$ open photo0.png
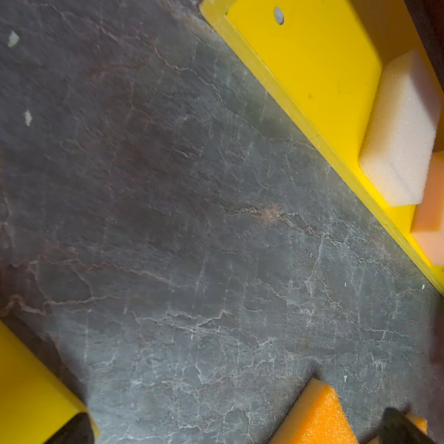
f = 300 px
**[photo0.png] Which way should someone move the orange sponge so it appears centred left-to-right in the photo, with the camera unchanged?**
left

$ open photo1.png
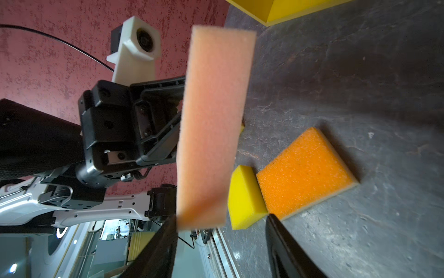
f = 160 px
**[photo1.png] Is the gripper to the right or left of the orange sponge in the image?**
left

